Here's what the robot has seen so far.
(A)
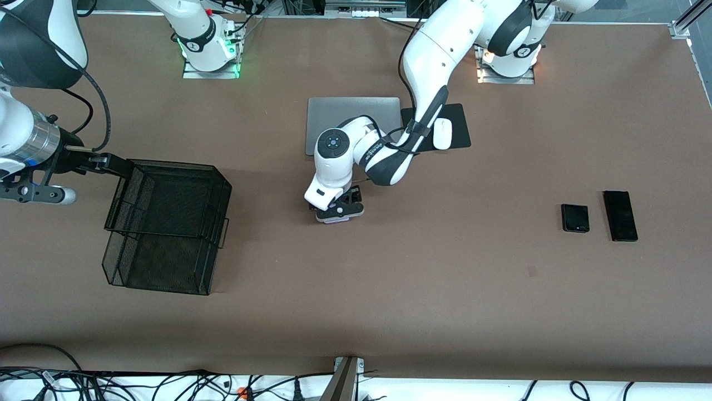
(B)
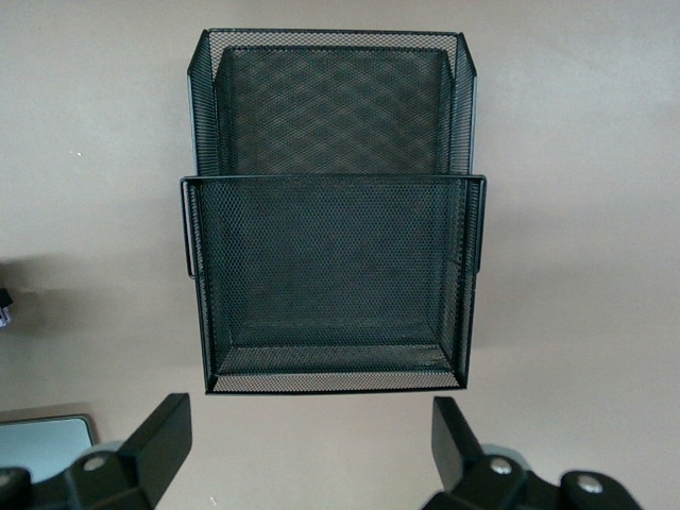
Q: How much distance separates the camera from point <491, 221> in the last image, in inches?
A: 19.8
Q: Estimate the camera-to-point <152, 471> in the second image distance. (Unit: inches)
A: 4.7
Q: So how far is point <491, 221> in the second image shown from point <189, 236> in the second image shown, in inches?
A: 13.7
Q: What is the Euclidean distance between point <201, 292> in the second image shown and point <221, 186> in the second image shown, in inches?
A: 3.8
